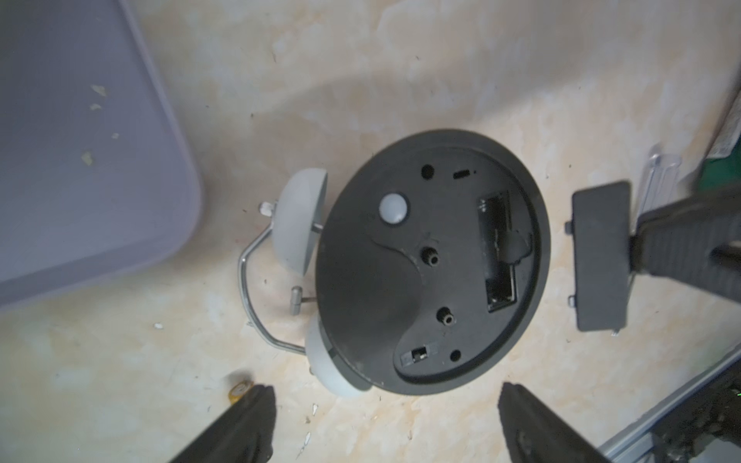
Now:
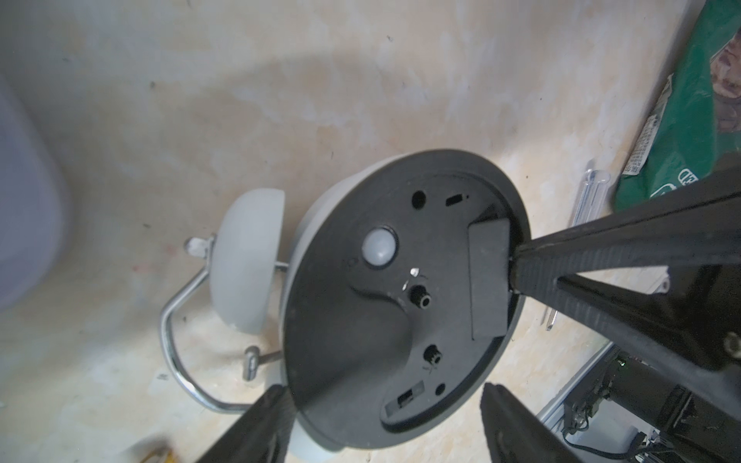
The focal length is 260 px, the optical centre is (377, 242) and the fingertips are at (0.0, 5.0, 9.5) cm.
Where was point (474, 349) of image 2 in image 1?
[492, 323]
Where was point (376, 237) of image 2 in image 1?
[390, 199]
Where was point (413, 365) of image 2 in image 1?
[426, 322]
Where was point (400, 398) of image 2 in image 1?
[414, 352]
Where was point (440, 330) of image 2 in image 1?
[452, 293]
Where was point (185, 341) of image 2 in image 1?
[265, 299]
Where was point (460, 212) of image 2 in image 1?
[468, 185]
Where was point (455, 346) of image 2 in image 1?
[470, 315]
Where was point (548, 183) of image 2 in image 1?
[599, 172]
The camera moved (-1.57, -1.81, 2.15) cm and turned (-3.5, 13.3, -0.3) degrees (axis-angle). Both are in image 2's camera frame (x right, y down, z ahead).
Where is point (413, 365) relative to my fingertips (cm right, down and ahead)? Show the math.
Same point in image 1: (426, 322)
Lens distortion: small
Without the rotation = (426, 322) rotated by (3.5, -13.3, 0.3) degrees = (364, 304)
Shift in y = 304 - 365 = -61 px
Pixels from centre = 304 - 242 = 62 px
Depth = (focal length × move down - pixels from centre × move ahead) / shift = (260 × (-1.81) - 62 × 2.15) / (-61) = (-470.6 - 133.3) / (-61) = -603.9 / (-61) = 9.9 cm
Right of the camera ≈ 1.4 cm
Down from the camera ≈ 4.4 cm
From the fingertips = (right, down, depth) - fingertips = (1.4, 4.4, 9.9) - (0.0, 5.0, 9.5) = (1.4, -0.6, 0.4) cm
Between the fingers? maybe
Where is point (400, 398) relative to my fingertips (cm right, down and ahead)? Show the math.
Same point in image 1: (414, 352)
Lens distortion: small
Without the rotation = (414, 352) rotated by (3.5, -13.3, 0.3) degrees = (353, 333)
Shift in y = 333 - 398 = -65 px
Pixels from centre = 333 - 242 = 91 px
Depth = (focal length × move down - pixels from centre × move ahead) / shift = (260 × (-1.81) - 91 × 2.15) / (-65) = (-470.6 - 195.65) / (-65) = -666.25 / (-65) = 10.2 cm
Right of the camera ≈ 0.9 cm
Down from the camera ≈ 5.7 cm
From the fingertips = (right, down, depth) - fingertips = (0.9, 5.7, 10.2) - (0.0, 5.0, 9.5) = (0.9, 0.7, 0.7) cm
Between the fingers? maybe
